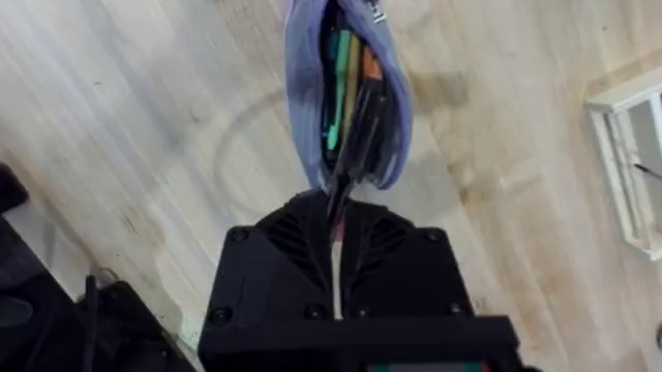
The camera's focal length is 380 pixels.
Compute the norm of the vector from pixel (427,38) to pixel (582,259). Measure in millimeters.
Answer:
My estimate is 316 mm.
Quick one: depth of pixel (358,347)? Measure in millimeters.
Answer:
The camera is 95 mm from pixel (358,347).
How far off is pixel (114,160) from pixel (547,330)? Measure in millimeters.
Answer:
About 541 mm.
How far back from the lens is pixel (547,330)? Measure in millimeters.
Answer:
Depth: 471 mm.
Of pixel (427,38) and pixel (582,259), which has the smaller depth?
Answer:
Going with pixel (427,38).
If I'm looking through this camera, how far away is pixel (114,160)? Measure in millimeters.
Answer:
That's 392 mm.
